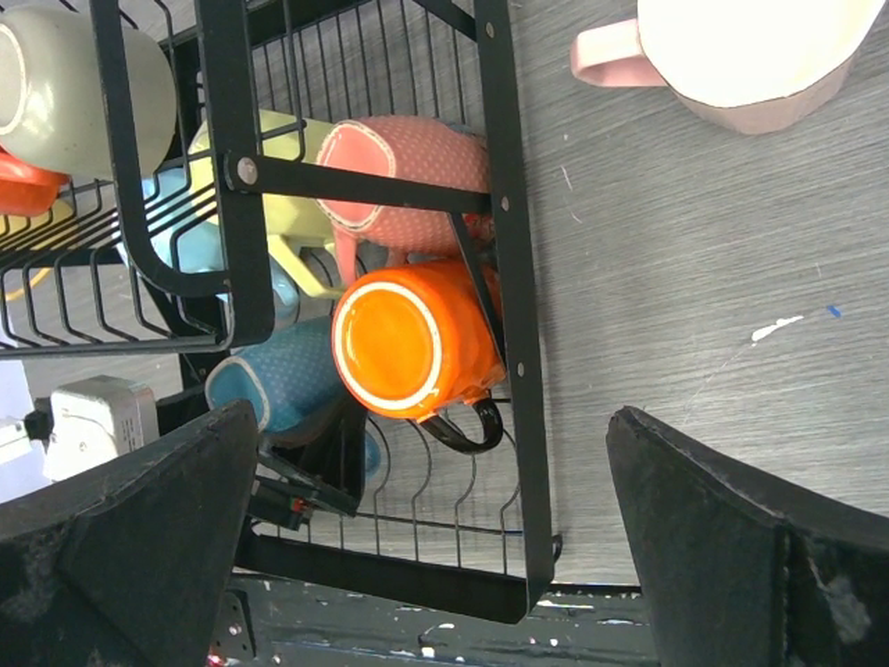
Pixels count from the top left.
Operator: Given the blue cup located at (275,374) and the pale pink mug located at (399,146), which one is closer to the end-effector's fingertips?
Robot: The pale pink mug
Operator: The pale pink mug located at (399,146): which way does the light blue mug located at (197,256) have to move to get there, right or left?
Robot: Right
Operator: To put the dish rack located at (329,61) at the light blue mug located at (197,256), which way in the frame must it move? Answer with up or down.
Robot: Down
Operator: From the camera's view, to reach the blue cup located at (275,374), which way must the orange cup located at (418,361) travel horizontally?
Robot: Left
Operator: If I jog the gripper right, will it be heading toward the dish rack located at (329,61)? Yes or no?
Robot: No
